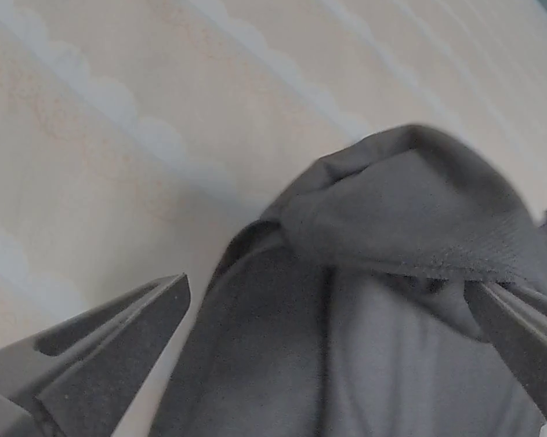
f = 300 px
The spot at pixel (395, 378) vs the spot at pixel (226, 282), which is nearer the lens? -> the spot at pixel (226, 282)
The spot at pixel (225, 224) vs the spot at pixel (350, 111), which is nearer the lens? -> the spot at pixel (225, 224)
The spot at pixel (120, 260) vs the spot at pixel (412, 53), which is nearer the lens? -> the spot at pixel (120, 260)
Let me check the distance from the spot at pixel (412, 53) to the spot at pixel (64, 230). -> ~260 mm
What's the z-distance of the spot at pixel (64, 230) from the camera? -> ~112 mm
